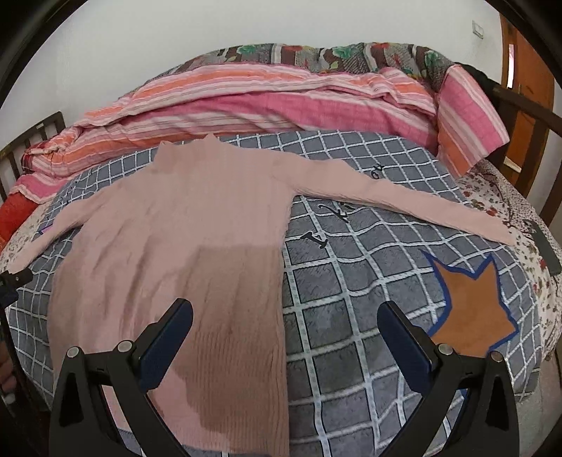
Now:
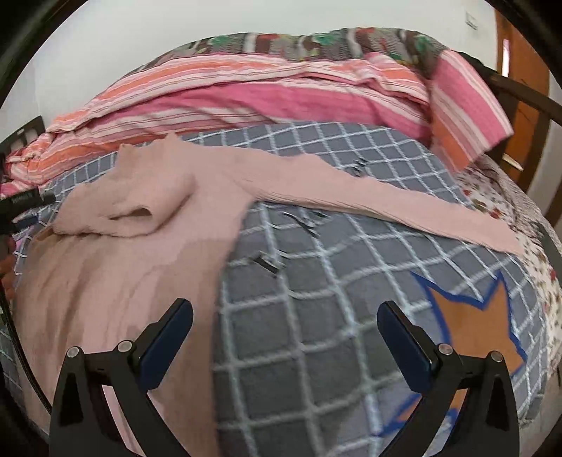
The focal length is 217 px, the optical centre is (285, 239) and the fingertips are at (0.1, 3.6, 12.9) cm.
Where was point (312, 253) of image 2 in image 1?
[346, 233]
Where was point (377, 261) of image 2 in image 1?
[394, 239]
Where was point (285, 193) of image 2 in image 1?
[319, 190]
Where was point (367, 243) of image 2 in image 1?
[386, 227]
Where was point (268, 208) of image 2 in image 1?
[308, 201]
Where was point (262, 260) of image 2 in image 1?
[312, 237]
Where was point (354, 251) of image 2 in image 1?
[377, 232]
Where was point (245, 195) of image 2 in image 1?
[287, 191]
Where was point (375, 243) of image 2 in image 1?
[392, 228]
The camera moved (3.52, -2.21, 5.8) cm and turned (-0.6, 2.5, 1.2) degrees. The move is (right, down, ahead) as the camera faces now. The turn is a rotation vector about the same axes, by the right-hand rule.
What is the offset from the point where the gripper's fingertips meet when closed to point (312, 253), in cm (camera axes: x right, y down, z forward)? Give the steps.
Same point in image 1: (346, 233)
Lens distortion: too large to triangulate
Depth ≈ 17.6 cm
Right of the camera = (x - centre x) · depth / focal length = (312 - 285) · 17.6 / 217 = 2.2 cm
Down from the camera = (y - centre y) · depth / focal length = (253 - 239) · 17.6 / 217 = 1.1 cm
Offset = (right, down, depth) - fingertips = (2.2, 1.1, 17.6) - (0.1, 3.6, 12.9) = (2.1, -2.5, 4.7) cm
Between the fingers? no
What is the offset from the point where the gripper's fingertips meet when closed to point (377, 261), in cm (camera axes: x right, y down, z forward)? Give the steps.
Same point in image 1: (394, 239)
Lens distortion: too large to triangulate
Depth ≈ 16.3 cm
Right of the camera ≈ 7.4 cm
Down from the camera ≈ 1.7 cm
Offset = (right, down, depth) - fingertips = (7.4, 1.7, 16.3) - (0.1, 3.6, 12.9) = (7.3, -1.9, 3.4) cm
Between the fingers? no
